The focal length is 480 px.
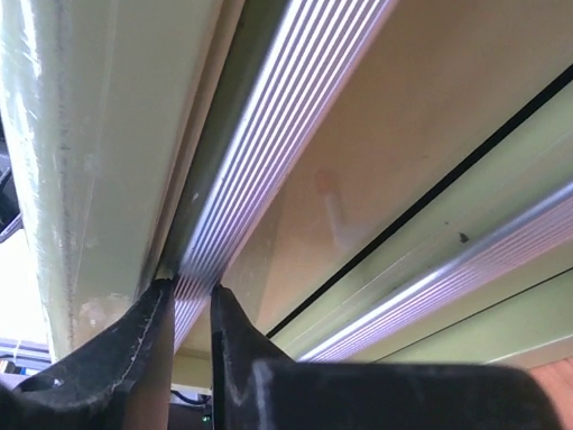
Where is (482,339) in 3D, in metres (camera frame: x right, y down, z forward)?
(0.073, 0.048, 0.194)

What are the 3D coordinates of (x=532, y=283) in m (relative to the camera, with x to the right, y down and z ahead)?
(0.080, 0.023, 0.173)

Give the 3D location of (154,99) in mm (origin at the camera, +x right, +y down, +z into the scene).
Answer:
(-21, -19, 75)

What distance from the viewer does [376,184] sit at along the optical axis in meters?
0.132

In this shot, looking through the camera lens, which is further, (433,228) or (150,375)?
(433,228)

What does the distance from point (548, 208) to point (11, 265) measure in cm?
86.6

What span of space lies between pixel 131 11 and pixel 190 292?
0.087m

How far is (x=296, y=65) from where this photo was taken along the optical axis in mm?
72

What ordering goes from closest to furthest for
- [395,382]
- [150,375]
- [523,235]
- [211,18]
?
1. [395,382]
2. [211,18]
3. [150,375]
4. [523,235]

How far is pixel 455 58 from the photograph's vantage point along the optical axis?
101 millimetres

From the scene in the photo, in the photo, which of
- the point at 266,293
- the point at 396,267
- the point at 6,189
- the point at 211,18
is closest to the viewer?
the point at 211,18

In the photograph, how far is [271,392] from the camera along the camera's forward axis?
0.033 meters

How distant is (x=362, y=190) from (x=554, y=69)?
50mm

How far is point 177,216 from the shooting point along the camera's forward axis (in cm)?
10.8

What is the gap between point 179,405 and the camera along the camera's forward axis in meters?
0.593

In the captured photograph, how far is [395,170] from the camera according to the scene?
12.7 cm

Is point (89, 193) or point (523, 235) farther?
point (523, 235)

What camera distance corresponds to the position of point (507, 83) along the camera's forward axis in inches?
4.16

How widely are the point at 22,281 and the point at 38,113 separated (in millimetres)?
858

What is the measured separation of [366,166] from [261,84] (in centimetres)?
5.8

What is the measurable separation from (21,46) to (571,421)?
0.632 ft

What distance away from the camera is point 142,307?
0.112 metres
